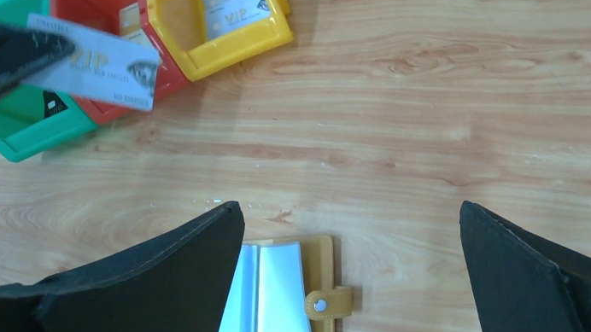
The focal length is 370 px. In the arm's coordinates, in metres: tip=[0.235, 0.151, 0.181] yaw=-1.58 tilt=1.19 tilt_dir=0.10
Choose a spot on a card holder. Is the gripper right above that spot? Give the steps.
Card holder: pixel (325, 305)
Going straight down, the gripper lands at: (400, 249)
Error right in the image ≈ -0.053 m
Error up in the image ≈ -0.043 m
Image right, in the arm's axes = (cos(yaw), sin(yaw)) = (cos(-1.58), sin(-1.58)) = (-0.009, -1.000)
Image up, in the arm's axes = (-sin(yaw), cos(yaw)) = (1.000, -0.009)
Move = error right * image right + error up * image up = -0.053 * (-0.009, -1.000) + (-0.043) * (1.000, -0.009) = (-0.043, 0.053) m
New position = tip + move = (0.235, 0.151) + (-0.043, 0.053) = (0.192, 0.204) m
Length of the move = sqrt((-0.043)^2 + 0.053^2) = 0.068 m
Lined up (within 0.02 m)? 0.068 >= 0.02, so no
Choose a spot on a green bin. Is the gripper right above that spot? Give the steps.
Green bin: pixel (26, 133)
Going straight down, the gripper lands at: (400, 249)
Error right in the image ≈ -0.399 m
Error up in the image ≈ 0.129 m
Image right, in the arm's axes = (cos(yaw), sin(yaw)) = (cos(-1.58), sin(-1.58)) = (-0.009, -1.000)
Image up, in the arm's axes = (-sin(yaw), cos(yaw)) = (1.000, -0.009)
Move = error right * image right + error up * image up = -0.399 * (-0.009, -1.000) + 0.129 * (1.000, -0.009) = (0.133, 0.398) m
New position = tip + move = (0.235, 0.151) + (0.133, 0.398) = (0.368, 0.549) m
Length of the move = sqrt(0.133^2 + 0.398^2) = 0.420 m
Lined up (within 0.02 m)? 0.420 >= 0.02, so no
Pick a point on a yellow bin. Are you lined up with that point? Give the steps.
Yellow bin: pixel (177, 7)
Going straight down, the gripper lands at: (400, 249)
Error right in the image ≈ -0.216 m
Error up in the image ≈ 0.250 m
Image right, in the arm's axes = (cos(yaw), sin(yaw)) = (cos(-1.58), sin(-1.58)) = (-0.009, -1.000)
Image up, in the arm's axes = (-sin(yaw), cos(yaw)) = (1.000, -0.009)
Move = error right * image right + error up * image up = -0.216 * (-0.009, -1.000) + 0.250 * (1.000, -0.009) = (0.252, 0.214) m
New position = tip + move = (0.235, 0.151) + (0.252, 0.214) = (0.487, 0.365) m
Length of the move = sqrt(0.252^2 + 0.214^2) = 0.331 m
Lined up (within 0.02 m)? 0.331 >= 0.02, so no
